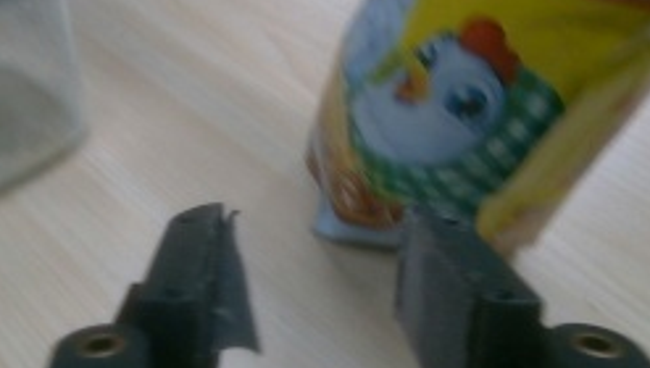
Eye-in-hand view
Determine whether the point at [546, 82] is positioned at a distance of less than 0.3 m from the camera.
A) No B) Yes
B
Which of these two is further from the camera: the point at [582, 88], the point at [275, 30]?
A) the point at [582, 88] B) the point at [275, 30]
B
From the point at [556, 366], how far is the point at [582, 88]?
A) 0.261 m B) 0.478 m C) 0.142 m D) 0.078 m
D
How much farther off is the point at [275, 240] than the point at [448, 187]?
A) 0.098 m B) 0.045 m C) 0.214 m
B
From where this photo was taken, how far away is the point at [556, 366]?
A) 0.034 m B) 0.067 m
B
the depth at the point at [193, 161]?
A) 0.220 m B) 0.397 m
A
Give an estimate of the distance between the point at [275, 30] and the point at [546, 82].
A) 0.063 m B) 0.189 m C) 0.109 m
B
